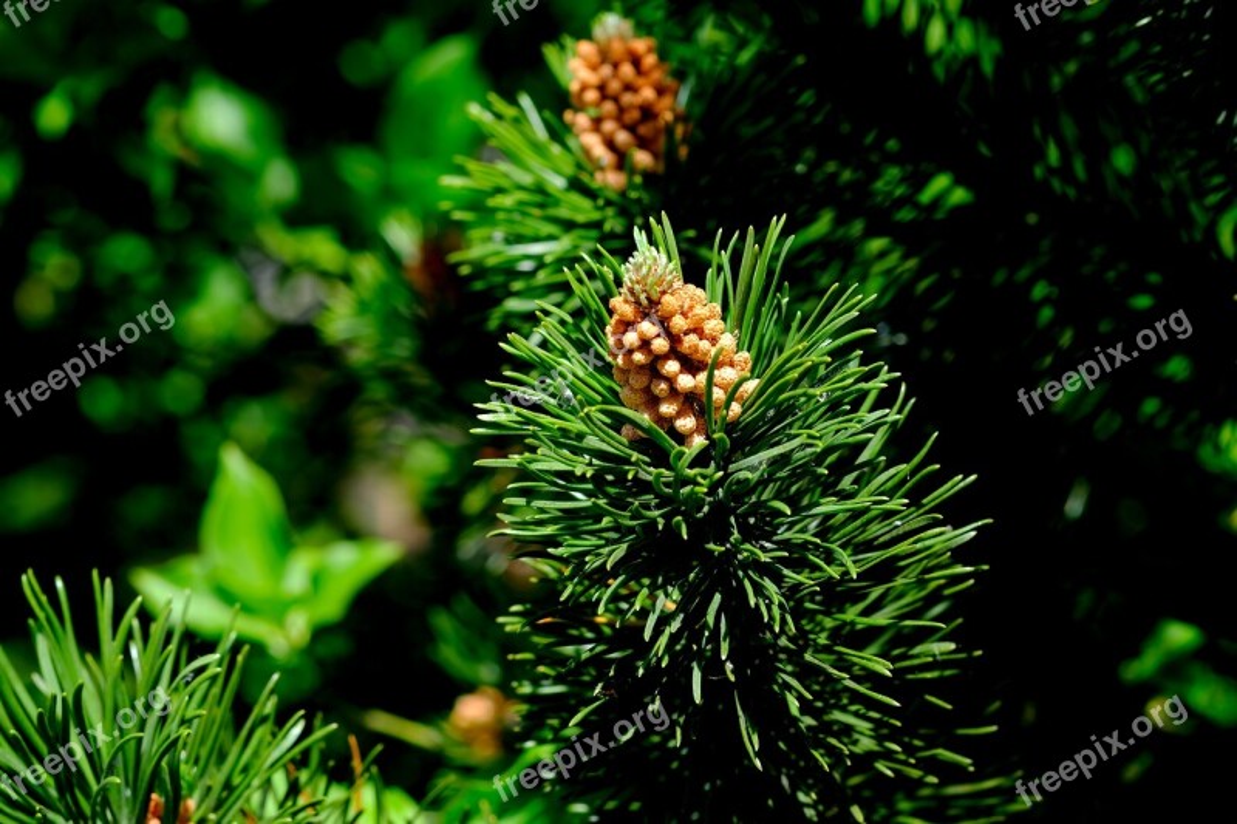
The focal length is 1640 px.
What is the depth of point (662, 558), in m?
0.326
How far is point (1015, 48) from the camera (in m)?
0.382
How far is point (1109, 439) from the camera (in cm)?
39.8
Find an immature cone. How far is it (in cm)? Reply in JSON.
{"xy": [673, 350], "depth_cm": 31.3}
